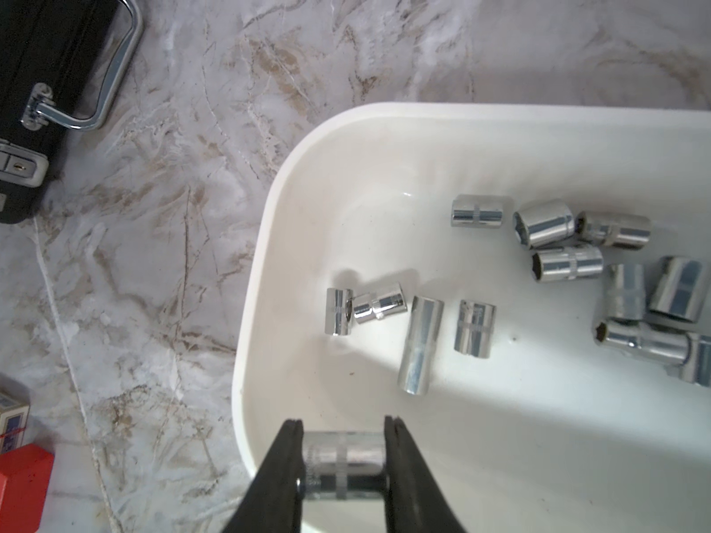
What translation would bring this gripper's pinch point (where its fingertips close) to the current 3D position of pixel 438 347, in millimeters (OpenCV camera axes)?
(50, -7, 77)

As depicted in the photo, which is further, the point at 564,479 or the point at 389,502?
the point at 564,479

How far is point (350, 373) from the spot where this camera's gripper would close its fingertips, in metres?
0.09

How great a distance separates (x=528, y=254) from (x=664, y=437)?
0.321 feet

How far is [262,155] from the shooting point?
0.21m

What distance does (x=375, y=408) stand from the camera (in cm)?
17.7

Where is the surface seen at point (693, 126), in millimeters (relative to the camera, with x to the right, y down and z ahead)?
(106, -41, 98)

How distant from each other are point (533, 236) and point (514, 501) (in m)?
0.13

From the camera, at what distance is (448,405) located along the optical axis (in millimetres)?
168

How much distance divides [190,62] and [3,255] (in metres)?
0.24

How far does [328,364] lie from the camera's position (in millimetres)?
186

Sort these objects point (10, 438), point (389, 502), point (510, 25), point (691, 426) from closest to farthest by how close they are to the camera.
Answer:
point (389, 502)
point (691, 426)
point (510, 25)
point (10, 438)

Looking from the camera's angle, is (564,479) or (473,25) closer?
(564,479)

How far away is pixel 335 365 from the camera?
185mm

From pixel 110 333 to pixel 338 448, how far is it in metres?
0.24

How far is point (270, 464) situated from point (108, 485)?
0.25m

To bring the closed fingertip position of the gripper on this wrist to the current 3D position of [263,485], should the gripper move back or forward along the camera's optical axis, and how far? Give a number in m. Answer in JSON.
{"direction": "back", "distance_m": 0.029}

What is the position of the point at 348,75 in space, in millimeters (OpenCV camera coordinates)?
(-5, -119, 199)

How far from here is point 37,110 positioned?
22.2 cm

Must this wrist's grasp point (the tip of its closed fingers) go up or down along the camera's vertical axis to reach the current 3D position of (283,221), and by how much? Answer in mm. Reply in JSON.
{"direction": "up", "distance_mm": 70}

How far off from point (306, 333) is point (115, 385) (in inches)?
6.54

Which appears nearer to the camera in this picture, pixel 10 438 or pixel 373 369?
pixel 373 369

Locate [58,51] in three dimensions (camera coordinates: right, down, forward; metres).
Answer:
(-0.234, -0.157, 0.225)

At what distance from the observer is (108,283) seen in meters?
0.23

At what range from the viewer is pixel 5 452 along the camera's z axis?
0.731 feet

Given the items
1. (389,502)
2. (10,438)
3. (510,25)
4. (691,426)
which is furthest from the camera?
(10,438)

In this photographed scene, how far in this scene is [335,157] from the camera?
0.14 m
